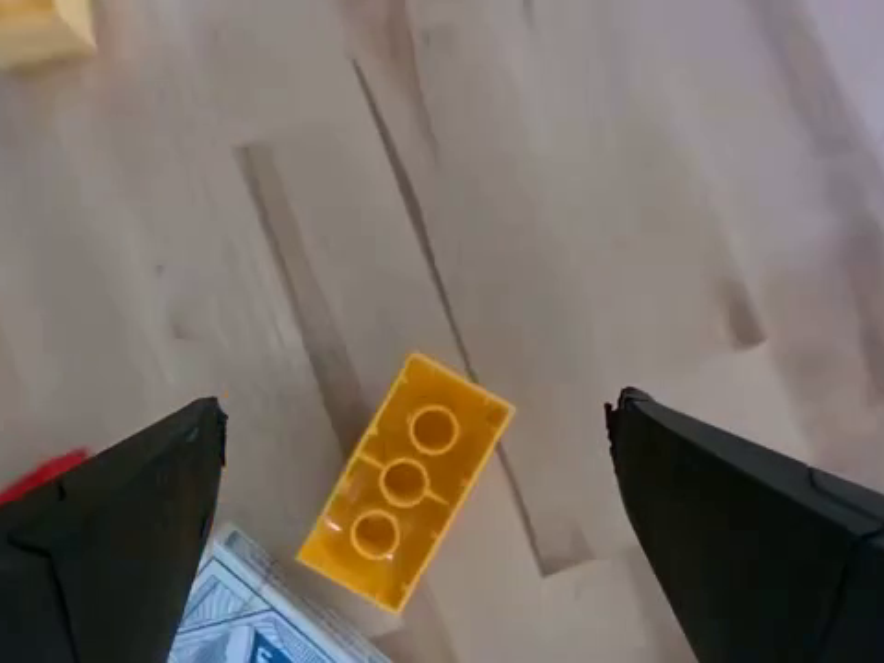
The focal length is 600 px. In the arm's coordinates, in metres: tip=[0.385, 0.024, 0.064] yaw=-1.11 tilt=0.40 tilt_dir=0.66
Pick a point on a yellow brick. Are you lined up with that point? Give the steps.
Yellow brick: at (439, 424)
Spot straight below the gripper: (427, 403)
Offset right in the picture ≈ 0.003 m
Offset up in the picture ≈ -0.006 m
Picture right, in the arm's axes = (cos(yaw), sin(yaw)) = (cos(-1.11), sin(-1.11)) = (0.445, -0.896)
Picture up, in the arm's axes = (-sin(yaw), cos(yaw)) = (0.896, 0.445)
Move = offset right × picture right + offset up × picture up = 0.003 × (0.445, -0.896) + (-0.006) × (0.896, 0.445) = (-0.004, -0.005) m
Target = tip + move = (0.385, 0.024) + (-0.004, -0.005) = (0.381, 0.019) m
Length of the move = √((-0.004)² + (-0.005)²) = 0.006 m
Lined up (within 0.02 m)? 0.006 < 0.02, so yes
